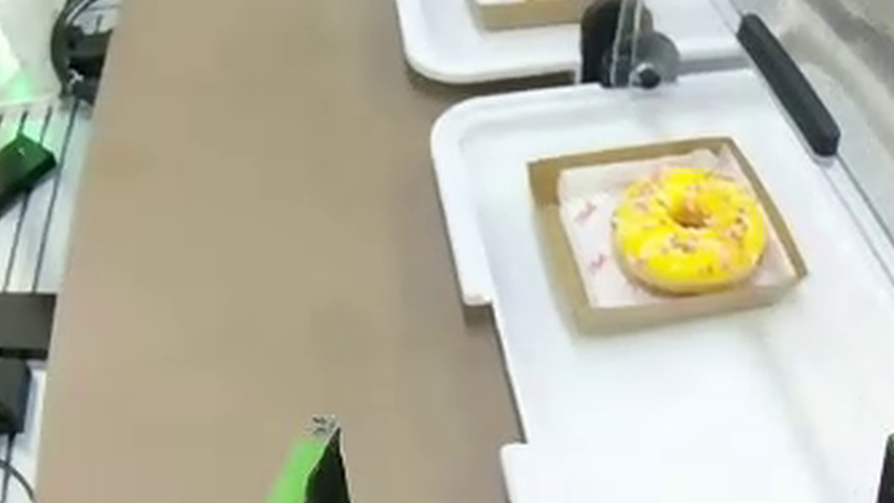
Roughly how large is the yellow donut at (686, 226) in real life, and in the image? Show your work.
Physical span ≈ 9.2 cm
Opposite edges: (614, 232), (766, 232)
Apparent span = 766 - 614 = 152 px
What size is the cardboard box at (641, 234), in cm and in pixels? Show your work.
Physical span ≈ 14.5 cm
Opposite edges: (544, 253), (776, 210)
Apparent span = √((776 - 544)² + (253 - 210)²) = 236 px
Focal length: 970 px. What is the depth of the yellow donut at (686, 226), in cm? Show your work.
Depth = focal length × physical span / apparent span = 970 × 9.2 / 152 = 58.7 cm
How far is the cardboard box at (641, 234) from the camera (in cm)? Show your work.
Depth = focal length × physical span / apparent span = 970 × 14.5 / 236 = 59.6 cm
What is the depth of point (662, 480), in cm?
47.9
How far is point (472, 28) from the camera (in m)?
0.771
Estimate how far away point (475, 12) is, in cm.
78.9
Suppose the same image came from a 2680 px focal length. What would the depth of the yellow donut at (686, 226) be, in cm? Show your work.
Depth = focal length × physical span / apparent span = 2680 × 9.2 / 152 = 162.2 cm
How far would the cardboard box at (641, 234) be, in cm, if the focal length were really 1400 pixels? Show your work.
Depth = focal length × physical span / apparent span = 1400 × 14.5 / 236 = 86.0 cm
